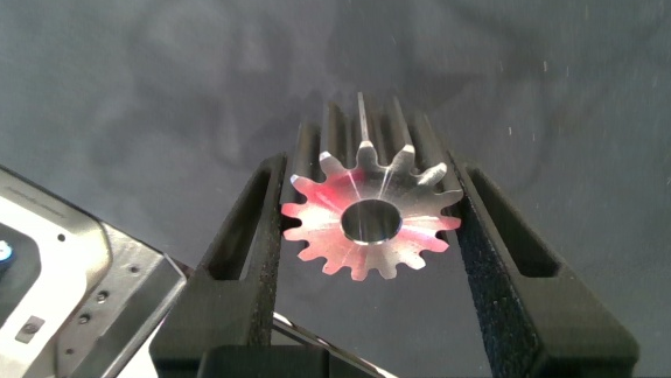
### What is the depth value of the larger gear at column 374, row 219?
About 104 millimeters.

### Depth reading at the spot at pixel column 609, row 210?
About 194 millimeters.

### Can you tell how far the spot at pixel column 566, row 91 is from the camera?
About 157 millimeters.

